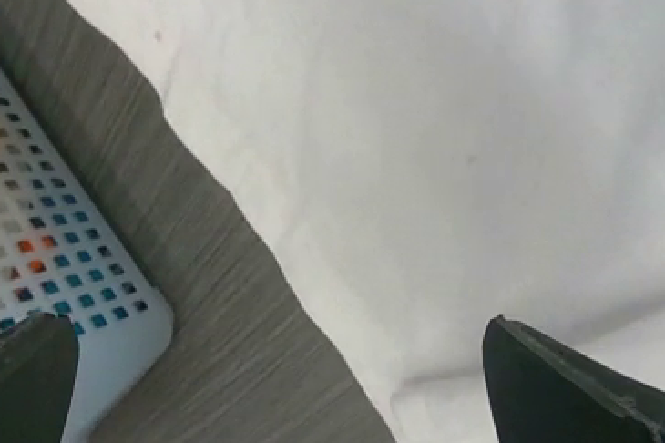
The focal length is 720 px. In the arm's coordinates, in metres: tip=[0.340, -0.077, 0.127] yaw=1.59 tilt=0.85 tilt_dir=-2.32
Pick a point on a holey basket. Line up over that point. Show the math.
Holey basket: at (11, 239)
Spot straight below the gripper: (499, 214)
Error right in the image ≈ -0.181 m
Error up in the image ≈ -0.029 m
Image right, in the arm's axes = (cos(yaw), sin(yaw)) = (cos(1.59), sin(1.59)) = (-0.019, 1.000)
Image up, in the arm's axes = (-sin(yaw), cos(yaw)) = (-1.000, -0.019)
Move = error right × image right + error up × image up = -0.181 × (-0.019, 1.000) + (-0.029) × (-1.000, -0.019) = (0.032, -0.180) m
Target = tip + move = (0.340, -0.077) + (0.032, -0.180) = (0.372, -0.257) m
Length of the move = √(0.032² + (-0.180)²) = 0.183 m
Lined up already (within 0.02 m)? 0.183 ≥ 0.02, so no
